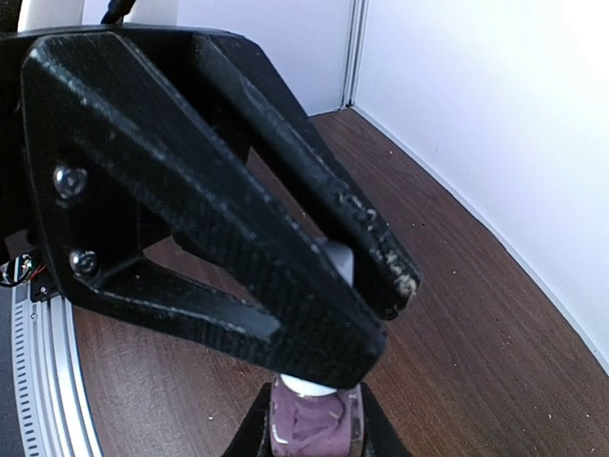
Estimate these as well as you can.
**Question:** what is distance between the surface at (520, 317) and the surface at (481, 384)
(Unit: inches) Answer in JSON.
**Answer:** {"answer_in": 5.6}

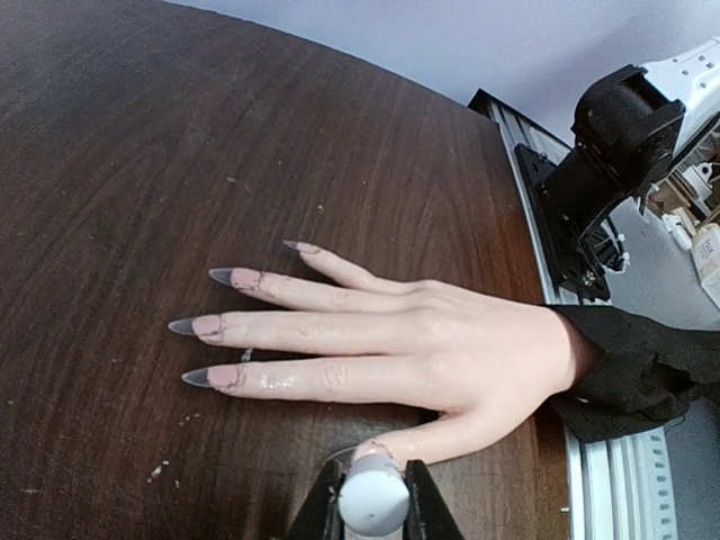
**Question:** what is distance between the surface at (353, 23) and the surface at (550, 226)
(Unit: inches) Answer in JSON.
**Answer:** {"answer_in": 13.0}

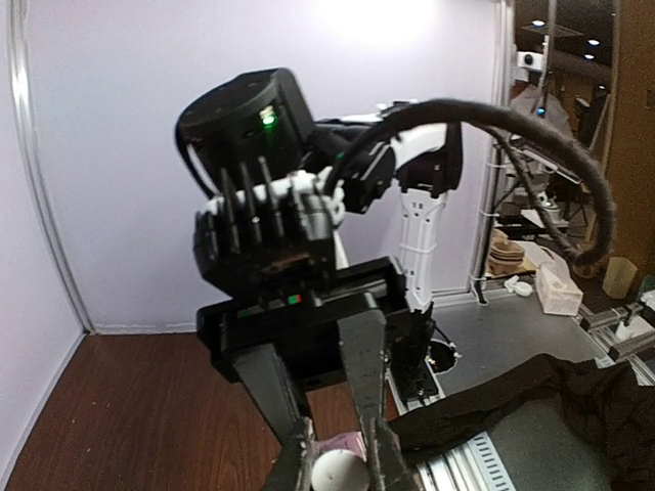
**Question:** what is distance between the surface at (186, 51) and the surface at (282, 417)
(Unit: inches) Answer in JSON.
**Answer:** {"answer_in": 25.7}

